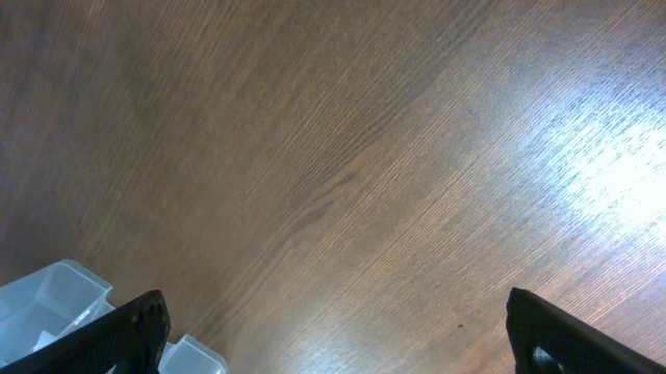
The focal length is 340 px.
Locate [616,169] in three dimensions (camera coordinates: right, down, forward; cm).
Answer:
(25.2, -1.4, 29.4)

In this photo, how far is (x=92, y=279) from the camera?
392mm

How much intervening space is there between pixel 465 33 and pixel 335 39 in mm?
107

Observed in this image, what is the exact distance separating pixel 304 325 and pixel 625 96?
1.227ft

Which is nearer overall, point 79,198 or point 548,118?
point 548,118

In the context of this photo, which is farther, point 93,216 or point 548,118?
point 93,216

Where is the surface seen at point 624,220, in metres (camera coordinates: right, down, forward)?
(0.270, 0.032, 0.306)

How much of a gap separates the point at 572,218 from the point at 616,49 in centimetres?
14.6

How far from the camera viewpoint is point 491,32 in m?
0.273

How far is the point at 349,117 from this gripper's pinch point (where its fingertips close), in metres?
0.234

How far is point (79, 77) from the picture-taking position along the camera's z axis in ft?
1.064

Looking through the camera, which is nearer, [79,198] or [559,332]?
[559,332]

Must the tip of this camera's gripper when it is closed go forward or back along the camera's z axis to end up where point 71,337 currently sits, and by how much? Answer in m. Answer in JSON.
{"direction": "back", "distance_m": 0.025}

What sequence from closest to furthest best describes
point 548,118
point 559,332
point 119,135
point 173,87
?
point 559,332
point 548,118
point 173,87
point 119,135

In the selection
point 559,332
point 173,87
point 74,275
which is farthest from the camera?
point 74,275

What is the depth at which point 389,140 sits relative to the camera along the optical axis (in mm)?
309

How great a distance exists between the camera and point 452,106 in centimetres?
29.4

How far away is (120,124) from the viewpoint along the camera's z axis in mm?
334

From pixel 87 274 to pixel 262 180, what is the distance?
251 millimetres

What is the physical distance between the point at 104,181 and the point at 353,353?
33.3cm

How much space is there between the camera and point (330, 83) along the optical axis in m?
0.300

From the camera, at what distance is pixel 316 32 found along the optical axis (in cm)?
28.8

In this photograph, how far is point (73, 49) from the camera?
31.7 centimetres

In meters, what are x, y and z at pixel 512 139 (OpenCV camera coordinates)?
(0.161, -0.041, 0.296)

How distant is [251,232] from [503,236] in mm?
251

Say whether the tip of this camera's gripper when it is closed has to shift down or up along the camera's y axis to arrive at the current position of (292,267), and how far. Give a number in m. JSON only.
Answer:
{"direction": "down", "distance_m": 0.053}

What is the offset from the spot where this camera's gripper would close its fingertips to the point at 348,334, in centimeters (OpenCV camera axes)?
(2.1, 13.2, 28.3)
